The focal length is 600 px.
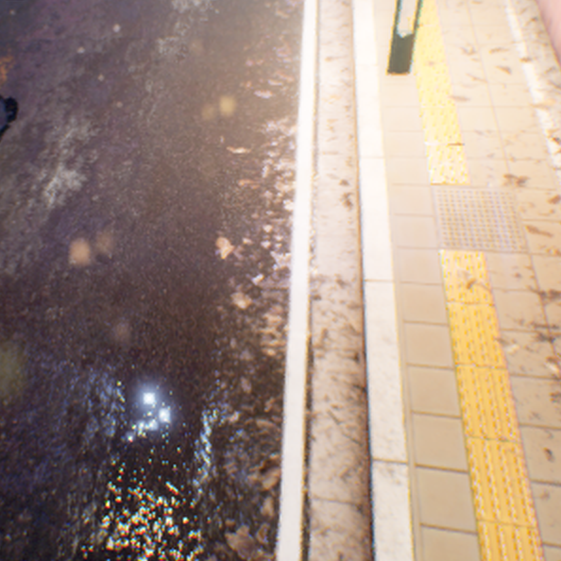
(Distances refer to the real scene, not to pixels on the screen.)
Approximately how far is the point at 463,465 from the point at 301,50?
15.8 feet

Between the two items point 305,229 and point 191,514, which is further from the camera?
point 305,229

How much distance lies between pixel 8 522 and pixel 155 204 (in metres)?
2.97

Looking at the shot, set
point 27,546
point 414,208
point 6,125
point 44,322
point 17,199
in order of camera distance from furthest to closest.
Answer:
1. point 6,125
2. point 17,199
3. point 414,208
4. point 44,322
5. point 27,546

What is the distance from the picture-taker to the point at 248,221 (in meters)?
5.80

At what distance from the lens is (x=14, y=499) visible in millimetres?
4511

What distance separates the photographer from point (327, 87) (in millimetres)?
6750

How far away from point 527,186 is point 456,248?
96 centimetres

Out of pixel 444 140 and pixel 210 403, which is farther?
pixel 444 140

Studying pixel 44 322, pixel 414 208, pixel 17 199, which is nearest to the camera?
pixel 44 322

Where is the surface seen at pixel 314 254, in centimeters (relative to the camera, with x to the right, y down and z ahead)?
(27, -27, 561)

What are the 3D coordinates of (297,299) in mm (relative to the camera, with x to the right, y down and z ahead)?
(111, 121, 5374)

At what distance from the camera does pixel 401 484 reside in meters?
4.44

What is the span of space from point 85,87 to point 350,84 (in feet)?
10.4

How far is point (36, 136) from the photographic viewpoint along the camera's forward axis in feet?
21.2

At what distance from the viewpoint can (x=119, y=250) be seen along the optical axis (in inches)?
222

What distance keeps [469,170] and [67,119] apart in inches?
170

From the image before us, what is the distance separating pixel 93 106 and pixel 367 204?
11.2 feet

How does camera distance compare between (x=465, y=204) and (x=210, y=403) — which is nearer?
(x=210, y=403)

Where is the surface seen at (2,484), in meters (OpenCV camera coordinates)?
(-2.09, 1.50, 4.56)

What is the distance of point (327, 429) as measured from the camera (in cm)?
481

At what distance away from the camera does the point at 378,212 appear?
5581 mm

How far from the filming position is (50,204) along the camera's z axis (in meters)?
5.94
